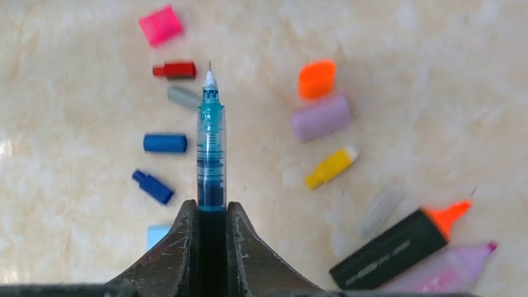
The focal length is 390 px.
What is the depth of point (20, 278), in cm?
29.9
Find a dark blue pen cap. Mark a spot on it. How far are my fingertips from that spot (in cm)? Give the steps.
Where the fingertips would meet: at (217, 211), depth ≈ 14.9 cm
Dark blue pen cap: at (165, 142), depth ≈ 28.7 cm
Forward = object depth - fingertip depth = 28.7 - 14.9 = 13.8 cm
Right of the fingertips ≈ -4.2 cm
Down from the fingertips ≈ -3.2 cm
Total distance = √(forward² + right² + down²) = √(13.8² + (-4.2)² + (-3.2)²) = 14.8 cm
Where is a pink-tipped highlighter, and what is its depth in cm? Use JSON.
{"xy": [449, 271], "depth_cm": 23.5}
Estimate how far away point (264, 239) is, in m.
0.27
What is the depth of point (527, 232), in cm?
24.4
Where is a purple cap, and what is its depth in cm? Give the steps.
Location: (323, 117)
Opposite edges: (292, 128), (348, 107)
Apparent span = √((348 - 292)² + (128 - 107)²) = 60 px
Actual span ≈ 4.0 cm
Distance from the camera = focal length · actual span / apparent span = 390 · 4.0 / 60 = 26.0 cm
